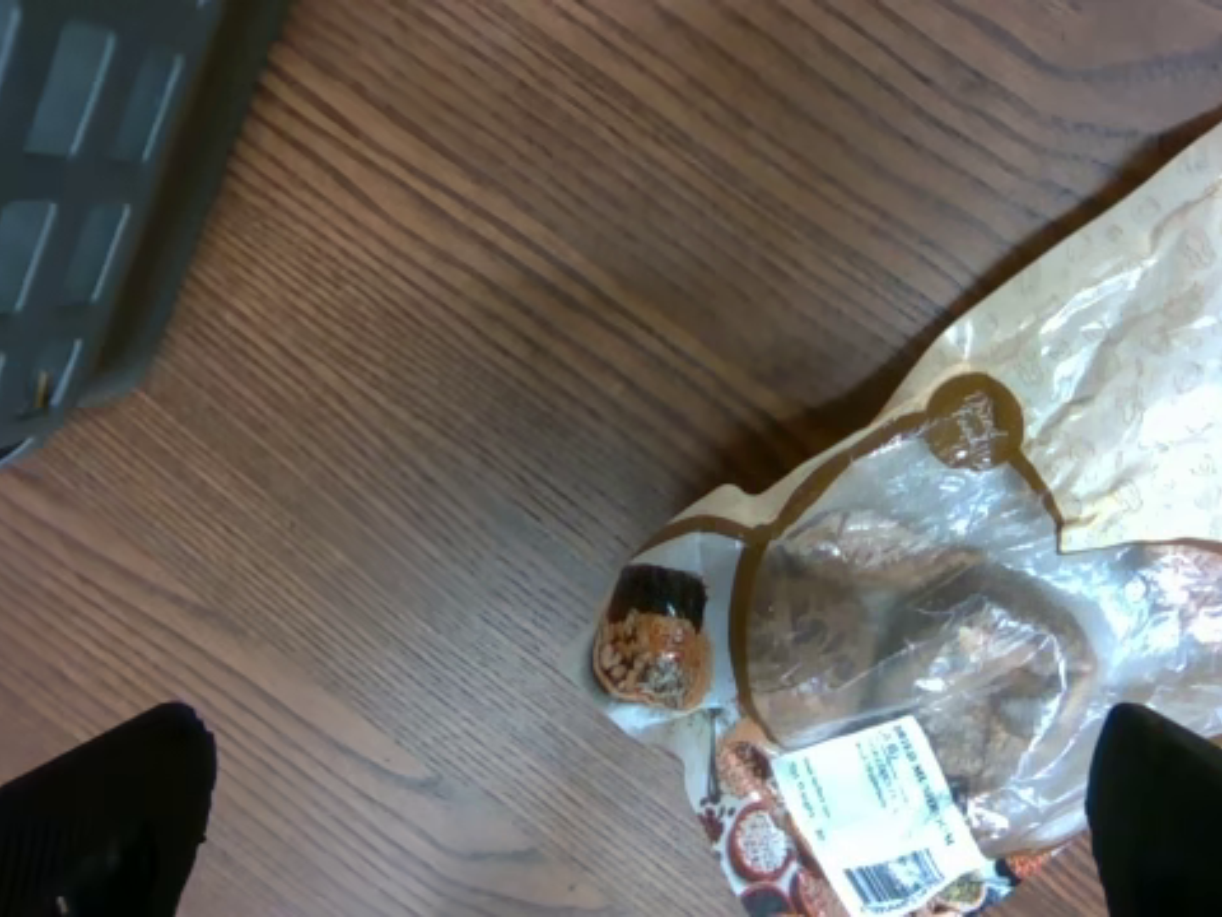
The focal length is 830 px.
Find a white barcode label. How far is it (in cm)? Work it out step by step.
Pixel: (879, 818)
Endpoints: (814, 849), (945, 786)
Apparent size = sqrt((945 - 814)^2 + (849 - 786)^2) = 145 px
True size ≈ 3.7 cm
Depth = focal length * true size / apparent size = 830 * 3.7 / 145 = 21.2 cm
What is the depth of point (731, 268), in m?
0.216
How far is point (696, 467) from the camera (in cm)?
22.9
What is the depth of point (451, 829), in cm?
27.1
